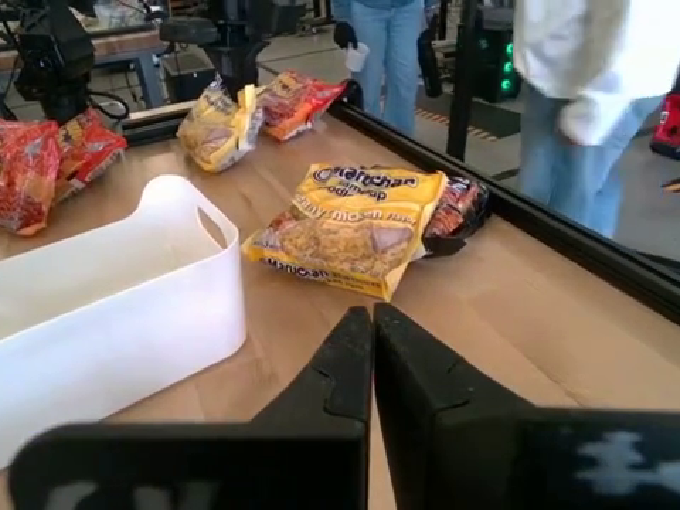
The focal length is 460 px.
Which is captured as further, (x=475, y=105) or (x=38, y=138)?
(x=475, y=105)

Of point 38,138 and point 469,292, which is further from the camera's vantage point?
point 38,138

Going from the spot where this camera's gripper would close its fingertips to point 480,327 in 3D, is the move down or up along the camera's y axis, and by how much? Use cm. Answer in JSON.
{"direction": "down", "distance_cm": 2.9}

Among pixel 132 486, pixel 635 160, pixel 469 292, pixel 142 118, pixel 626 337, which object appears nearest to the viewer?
pixel 132 486

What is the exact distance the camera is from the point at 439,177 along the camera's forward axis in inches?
14.02

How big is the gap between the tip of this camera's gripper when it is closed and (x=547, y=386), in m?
0.197

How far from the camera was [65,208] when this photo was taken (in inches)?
19.52

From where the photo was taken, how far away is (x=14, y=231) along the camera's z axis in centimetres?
44.5

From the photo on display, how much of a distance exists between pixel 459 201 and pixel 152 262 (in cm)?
25.4

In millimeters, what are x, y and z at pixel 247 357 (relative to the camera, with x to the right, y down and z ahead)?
(-60, 66, 296)

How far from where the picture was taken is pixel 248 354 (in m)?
0.298

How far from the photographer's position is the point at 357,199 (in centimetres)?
36.0

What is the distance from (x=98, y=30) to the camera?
1.754 m

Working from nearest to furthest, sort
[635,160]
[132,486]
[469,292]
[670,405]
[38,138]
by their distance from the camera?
[132,486]
[670,405]
[469,292]
[38,138]
[635,160]

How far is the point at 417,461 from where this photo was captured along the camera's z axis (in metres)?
0.071

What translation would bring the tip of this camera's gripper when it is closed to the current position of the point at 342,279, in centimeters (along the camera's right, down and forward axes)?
(-0.4, -0.1, 22.5)

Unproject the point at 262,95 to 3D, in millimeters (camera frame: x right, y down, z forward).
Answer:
(-112, -231, 663)

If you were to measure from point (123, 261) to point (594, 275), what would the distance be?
1.155ft

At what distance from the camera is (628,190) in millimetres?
2126

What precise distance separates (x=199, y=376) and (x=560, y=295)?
25.0 centimetres

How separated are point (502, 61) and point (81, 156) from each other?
124.95 inches

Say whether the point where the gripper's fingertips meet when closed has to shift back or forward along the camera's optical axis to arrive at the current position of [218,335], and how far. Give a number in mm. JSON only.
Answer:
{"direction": "forward", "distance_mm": 171}

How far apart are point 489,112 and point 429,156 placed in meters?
2.898

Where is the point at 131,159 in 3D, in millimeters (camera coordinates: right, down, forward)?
(-283, -129, 611)

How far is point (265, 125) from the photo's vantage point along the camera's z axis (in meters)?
0.630

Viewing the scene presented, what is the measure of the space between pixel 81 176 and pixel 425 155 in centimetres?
38.9
